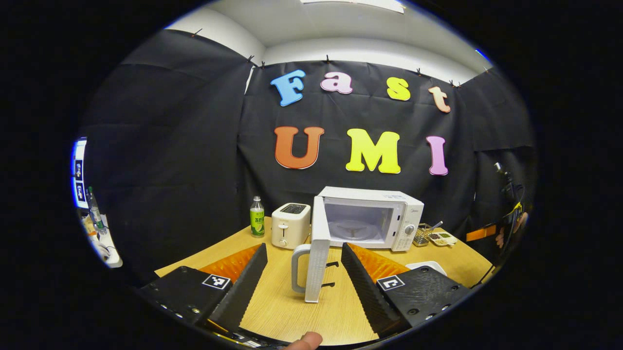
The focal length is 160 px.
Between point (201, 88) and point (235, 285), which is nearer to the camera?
point (235, 285)

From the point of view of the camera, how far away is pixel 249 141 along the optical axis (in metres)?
0.901

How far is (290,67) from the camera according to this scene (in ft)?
2.950

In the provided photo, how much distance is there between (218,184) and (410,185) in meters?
1.134

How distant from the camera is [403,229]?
1.482ft

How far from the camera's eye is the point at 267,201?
0.937 meters

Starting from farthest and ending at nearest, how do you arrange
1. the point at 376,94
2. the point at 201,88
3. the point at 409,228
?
the point at 376,94
the point at 201,88
the point at 409,228

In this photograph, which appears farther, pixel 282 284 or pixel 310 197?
pixel 310 197

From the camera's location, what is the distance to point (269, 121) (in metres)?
0.921

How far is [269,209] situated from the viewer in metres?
0.942

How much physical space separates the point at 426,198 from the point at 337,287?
0.814 m

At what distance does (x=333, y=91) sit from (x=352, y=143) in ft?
1.388

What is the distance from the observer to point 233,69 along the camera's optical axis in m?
0.725

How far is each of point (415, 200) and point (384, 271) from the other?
53.3 cm

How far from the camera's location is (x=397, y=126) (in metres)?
0.821

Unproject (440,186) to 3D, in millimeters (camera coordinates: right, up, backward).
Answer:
(837, -69, -730)

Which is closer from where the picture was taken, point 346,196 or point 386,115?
point 346,196

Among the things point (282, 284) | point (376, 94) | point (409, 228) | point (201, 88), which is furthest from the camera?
point (376, 94)

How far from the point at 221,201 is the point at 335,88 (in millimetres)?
1087

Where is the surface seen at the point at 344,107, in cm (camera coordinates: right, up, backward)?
(22.3, 49.9, -87.1)

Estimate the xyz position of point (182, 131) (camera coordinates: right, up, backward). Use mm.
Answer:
(-642, 262, -562)

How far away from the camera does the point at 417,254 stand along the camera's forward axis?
1.420 feet

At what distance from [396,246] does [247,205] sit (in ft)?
2.874
